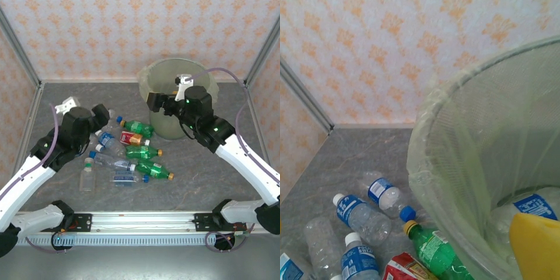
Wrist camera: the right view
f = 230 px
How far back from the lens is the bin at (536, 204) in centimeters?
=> 35 cm
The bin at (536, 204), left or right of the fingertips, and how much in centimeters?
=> Right 22 cm
